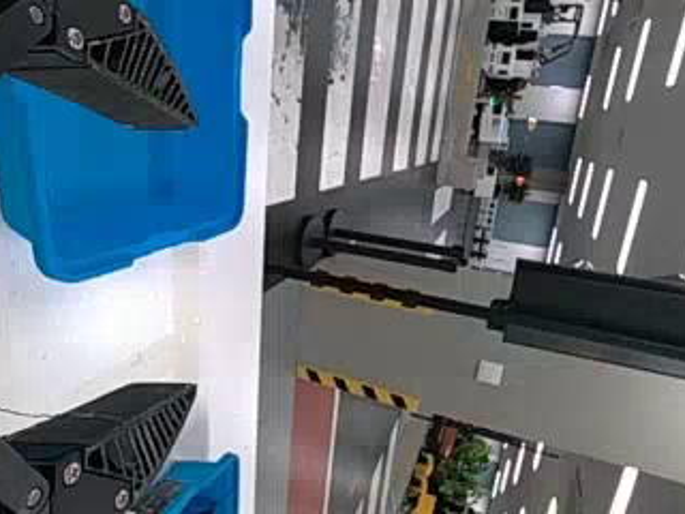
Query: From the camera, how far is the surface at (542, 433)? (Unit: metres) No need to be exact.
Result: 2.49 metres
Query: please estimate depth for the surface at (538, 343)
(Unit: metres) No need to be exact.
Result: 1.76 metres
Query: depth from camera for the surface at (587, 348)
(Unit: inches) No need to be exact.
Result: 67 inches
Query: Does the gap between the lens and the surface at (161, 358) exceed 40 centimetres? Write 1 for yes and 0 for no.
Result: 1
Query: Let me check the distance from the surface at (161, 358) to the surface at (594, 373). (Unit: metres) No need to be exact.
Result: 2.36 metres
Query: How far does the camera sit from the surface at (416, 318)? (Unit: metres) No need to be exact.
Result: 2.60 metres
